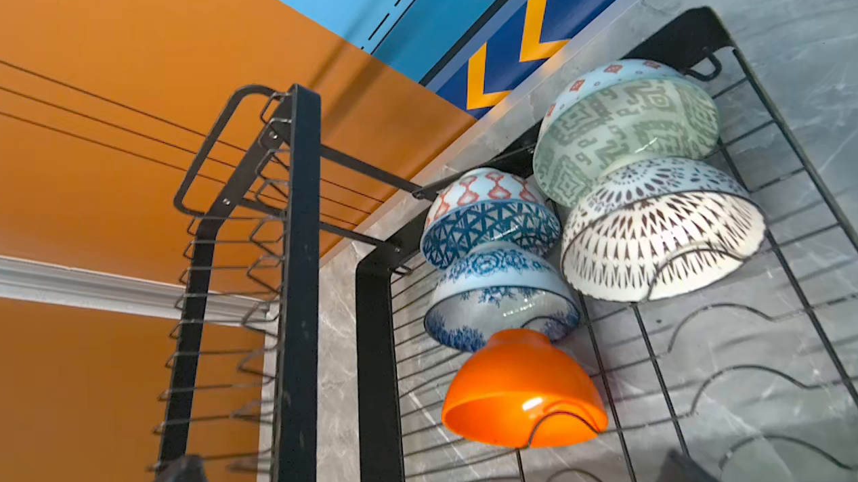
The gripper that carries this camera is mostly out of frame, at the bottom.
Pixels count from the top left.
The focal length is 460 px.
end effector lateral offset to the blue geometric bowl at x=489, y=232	right 47 mm
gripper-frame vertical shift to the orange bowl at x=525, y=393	down 124 mm
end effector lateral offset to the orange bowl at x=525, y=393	right 59 mm
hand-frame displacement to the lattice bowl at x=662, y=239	right 164 mm; down 68 mm; forward 214 mm
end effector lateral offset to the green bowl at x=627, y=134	right 156 mm
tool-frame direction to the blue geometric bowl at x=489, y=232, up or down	down
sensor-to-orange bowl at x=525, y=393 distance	274 mm
